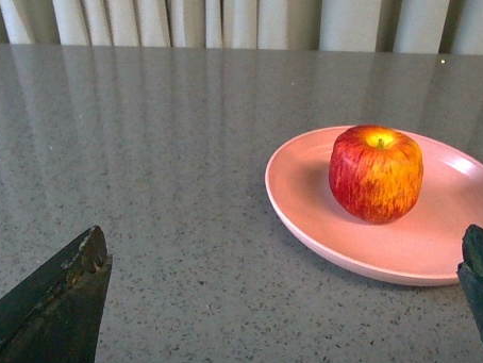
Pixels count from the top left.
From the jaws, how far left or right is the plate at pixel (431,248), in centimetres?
13.2cm to the right, approximately.

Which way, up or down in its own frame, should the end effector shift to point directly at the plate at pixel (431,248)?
It's down in the gripper's frame.

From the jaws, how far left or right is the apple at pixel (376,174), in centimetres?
8.7cm to the right, approximately.

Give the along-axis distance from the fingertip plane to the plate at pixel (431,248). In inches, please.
About 6.0in.

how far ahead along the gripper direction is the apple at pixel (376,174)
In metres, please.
Around 0.168m to go.

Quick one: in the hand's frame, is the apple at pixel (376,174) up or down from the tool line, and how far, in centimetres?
It's 9.8cm down.

